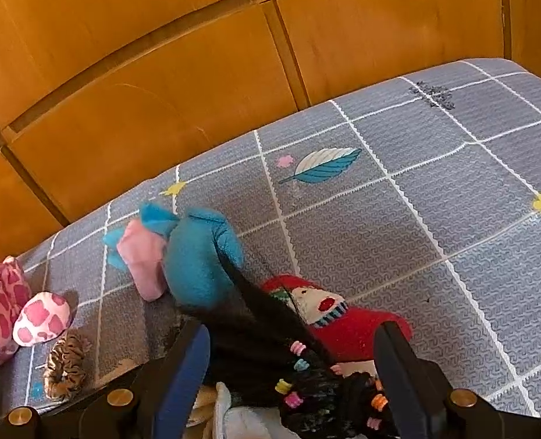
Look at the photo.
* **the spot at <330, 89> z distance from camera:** 46.7 centimeters
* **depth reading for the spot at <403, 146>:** 33.8 centimeters
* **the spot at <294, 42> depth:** 41.4 centimeters
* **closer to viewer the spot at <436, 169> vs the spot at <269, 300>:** the spot at <269, 300>
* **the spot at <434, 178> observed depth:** 29.6 centimeters
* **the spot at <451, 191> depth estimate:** 27.9 centimeters
